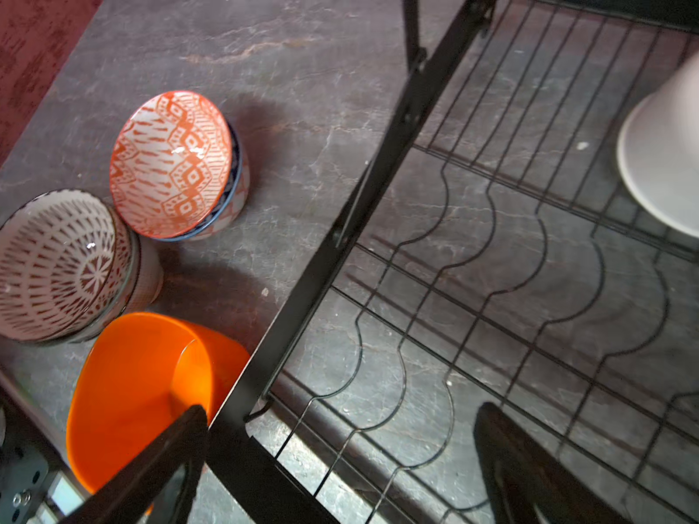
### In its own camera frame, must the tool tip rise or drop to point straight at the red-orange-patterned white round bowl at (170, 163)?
up

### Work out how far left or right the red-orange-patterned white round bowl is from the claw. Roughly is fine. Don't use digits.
six inches left

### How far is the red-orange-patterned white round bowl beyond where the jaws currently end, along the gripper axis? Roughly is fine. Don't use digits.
nine inches

